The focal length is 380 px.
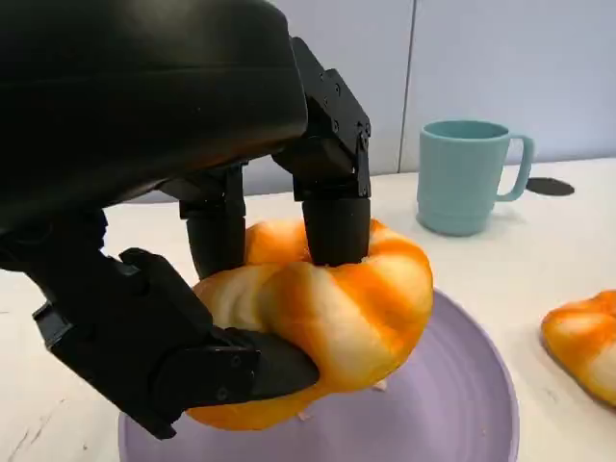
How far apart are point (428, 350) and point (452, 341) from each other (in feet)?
0.050

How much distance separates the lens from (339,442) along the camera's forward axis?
18.6 centimetres

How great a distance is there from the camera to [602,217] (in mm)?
372

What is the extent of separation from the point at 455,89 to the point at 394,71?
0.267 feet

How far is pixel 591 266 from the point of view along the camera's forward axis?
305mm

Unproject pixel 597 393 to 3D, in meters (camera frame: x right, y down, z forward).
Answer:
(0.151, 0.086, 0.200)

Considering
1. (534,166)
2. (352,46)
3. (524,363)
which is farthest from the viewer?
(534,166)

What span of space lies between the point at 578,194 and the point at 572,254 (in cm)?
13.5

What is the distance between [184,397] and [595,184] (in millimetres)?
513

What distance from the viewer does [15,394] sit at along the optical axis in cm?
22.5

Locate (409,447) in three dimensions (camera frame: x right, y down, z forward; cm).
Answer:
(4.7, 10.4, 18.2)

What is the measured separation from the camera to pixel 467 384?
0.203 m

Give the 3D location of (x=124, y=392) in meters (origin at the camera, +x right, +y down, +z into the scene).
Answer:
(-0.041, 0.035, 0.081)

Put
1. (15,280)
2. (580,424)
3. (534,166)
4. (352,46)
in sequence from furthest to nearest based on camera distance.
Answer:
(534,166)
(352,46)
(15,280)
(580,424)

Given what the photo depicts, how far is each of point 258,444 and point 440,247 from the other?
22.7 centimetres

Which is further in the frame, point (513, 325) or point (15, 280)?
point (15, 280)

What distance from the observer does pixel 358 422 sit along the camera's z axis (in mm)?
195

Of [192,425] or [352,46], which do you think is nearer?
[192,425]

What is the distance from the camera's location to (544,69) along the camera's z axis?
0.447 m

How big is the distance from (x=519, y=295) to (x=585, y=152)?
1.197ft

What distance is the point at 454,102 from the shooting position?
1.499ft

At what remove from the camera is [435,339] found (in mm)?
231

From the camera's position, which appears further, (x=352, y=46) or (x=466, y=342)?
(x=352, y=46)
